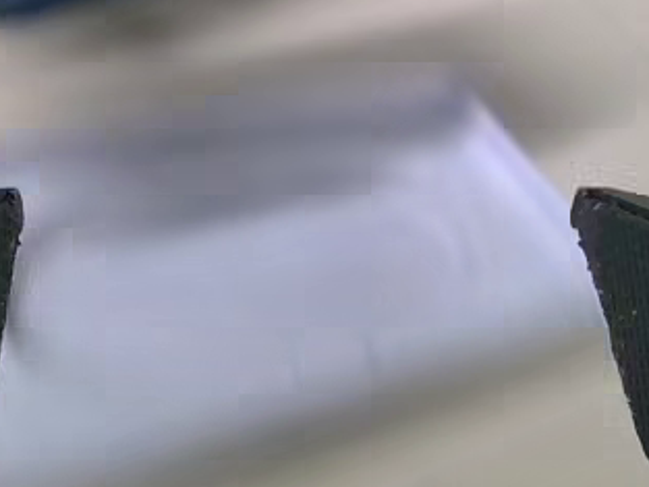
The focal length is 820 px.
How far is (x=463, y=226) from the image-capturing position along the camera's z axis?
244mm

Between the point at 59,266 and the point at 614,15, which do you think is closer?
the point at 59,266

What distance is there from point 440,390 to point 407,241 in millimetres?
48

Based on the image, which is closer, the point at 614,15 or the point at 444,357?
the point at 444,357

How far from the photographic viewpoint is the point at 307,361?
204 millimetres

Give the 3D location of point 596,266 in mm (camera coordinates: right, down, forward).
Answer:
(32, 2, 103)

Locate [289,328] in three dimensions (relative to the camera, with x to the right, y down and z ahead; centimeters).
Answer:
(-0.9, 2.1, 21.0)

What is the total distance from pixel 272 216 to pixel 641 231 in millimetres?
150

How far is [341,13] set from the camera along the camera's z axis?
304 mm

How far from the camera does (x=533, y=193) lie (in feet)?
0.85

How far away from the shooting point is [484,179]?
0.26 meters

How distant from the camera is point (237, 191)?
237 millimetres

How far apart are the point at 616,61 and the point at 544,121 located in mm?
57

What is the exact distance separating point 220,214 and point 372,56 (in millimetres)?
96

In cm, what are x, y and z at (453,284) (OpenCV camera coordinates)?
(3.4, 1.1, 22.9)

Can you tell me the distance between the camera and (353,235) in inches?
9.22

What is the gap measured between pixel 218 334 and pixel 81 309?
35 millimetres

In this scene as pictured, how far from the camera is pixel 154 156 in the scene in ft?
0.79

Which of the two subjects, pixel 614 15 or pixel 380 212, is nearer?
pixel 380 212

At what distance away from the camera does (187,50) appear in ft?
0.90

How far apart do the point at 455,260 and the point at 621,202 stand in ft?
0.45
